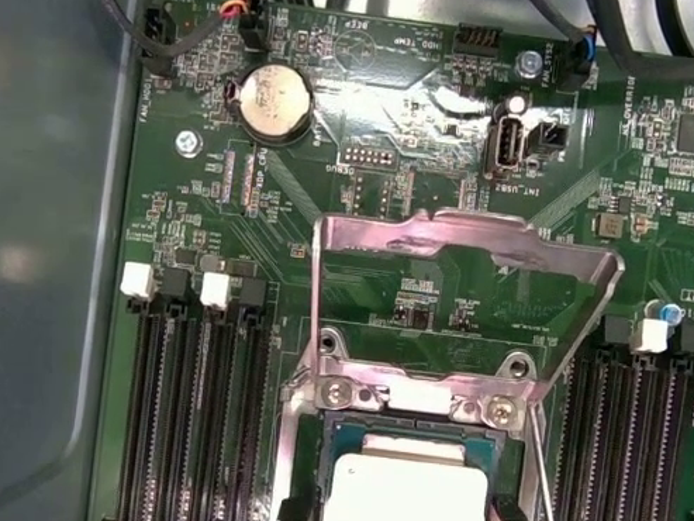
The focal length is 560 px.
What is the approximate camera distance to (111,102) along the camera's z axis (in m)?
0.16

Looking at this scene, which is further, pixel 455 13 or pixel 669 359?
pixel 455 13

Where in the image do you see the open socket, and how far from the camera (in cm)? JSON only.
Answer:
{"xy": [418, 393], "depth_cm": 15.3}

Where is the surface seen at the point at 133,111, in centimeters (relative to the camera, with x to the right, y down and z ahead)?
(-6.1, -4.2, 16.4)

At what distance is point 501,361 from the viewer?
15.8 cm

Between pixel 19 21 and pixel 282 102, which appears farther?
pixel 282 102

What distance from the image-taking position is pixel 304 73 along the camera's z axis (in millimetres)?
160

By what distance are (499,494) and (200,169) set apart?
124 mm

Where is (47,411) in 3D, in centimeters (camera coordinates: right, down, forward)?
(-7.5, 3.8, 13.9)

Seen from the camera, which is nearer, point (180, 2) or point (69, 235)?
point (69, 235)

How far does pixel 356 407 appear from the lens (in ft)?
0.51

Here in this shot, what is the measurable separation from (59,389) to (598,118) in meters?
0.17

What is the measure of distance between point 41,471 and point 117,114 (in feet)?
0.32

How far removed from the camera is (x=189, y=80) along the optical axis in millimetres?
164

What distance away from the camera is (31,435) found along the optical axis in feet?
0.44

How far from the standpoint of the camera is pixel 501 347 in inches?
6.25

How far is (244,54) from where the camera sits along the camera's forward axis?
0.16 meters

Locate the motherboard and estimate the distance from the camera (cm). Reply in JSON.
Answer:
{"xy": [386, 102], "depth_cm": 16.3}

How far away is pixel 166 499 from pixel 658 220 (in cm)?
16.3
